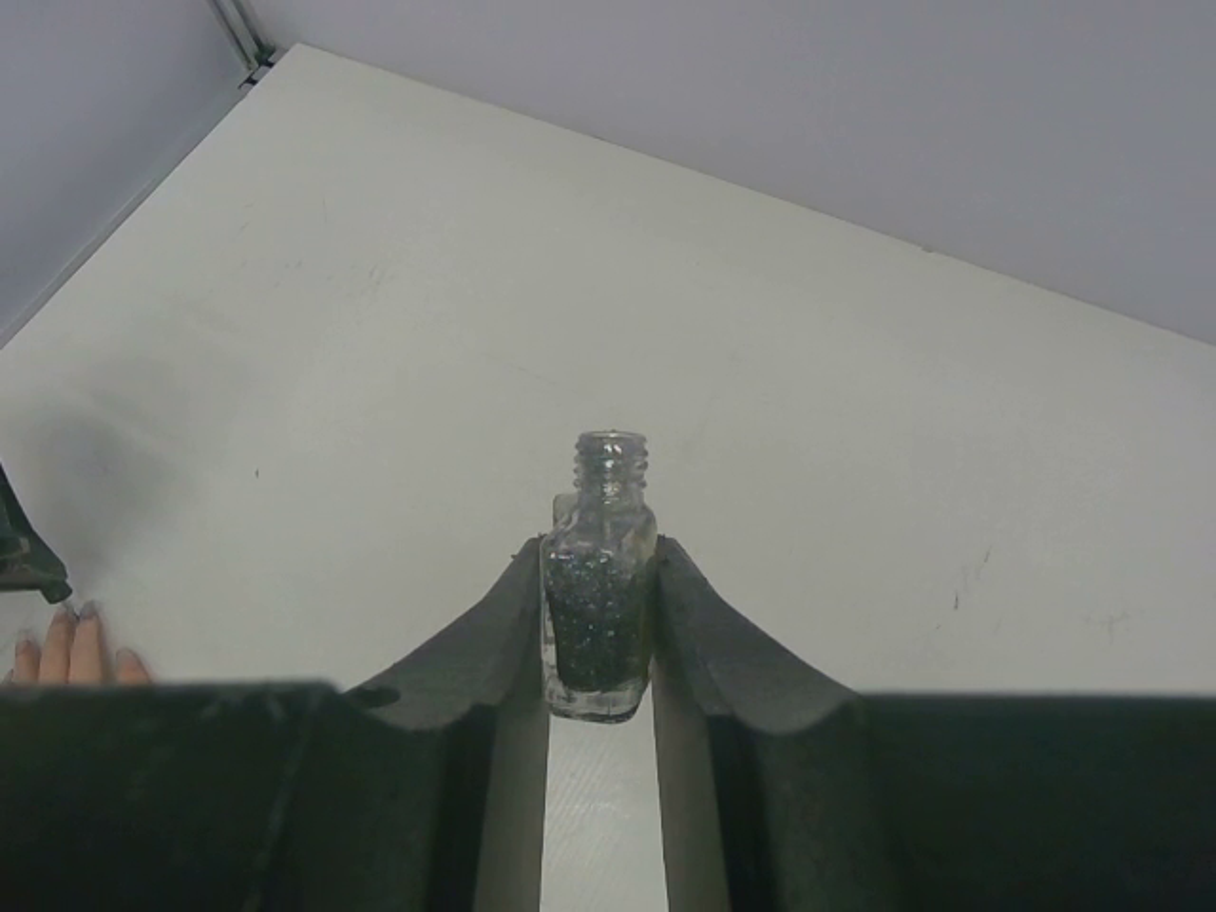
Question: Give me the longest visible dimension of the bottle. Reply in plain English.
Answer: Probably 4.7cm.

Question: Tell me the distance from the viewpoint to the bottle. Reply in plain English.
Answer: Depth: 11.7cm.

